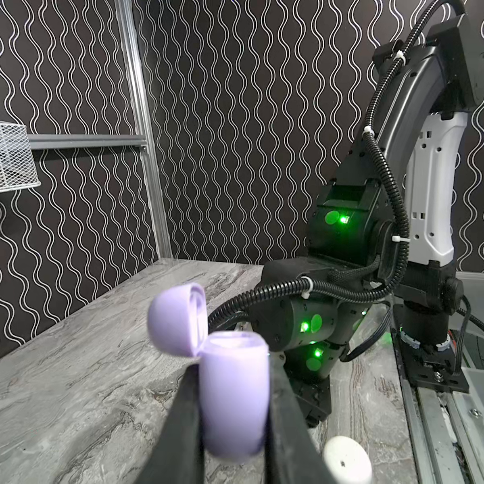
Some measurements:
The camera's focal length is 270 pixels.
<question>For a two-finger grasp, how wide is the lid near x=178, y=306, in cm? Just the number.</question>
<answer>1.9</answer>
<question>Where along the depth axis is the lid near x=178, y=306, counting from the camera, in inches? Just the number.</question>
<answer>3.2</answer>
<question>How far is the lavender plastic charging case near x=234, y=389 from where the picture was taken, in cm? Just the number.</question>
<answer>7.0</answer>
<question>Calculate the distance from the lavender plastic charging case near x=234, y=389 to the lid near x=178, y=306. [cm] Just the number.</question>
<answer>2.7</answer>
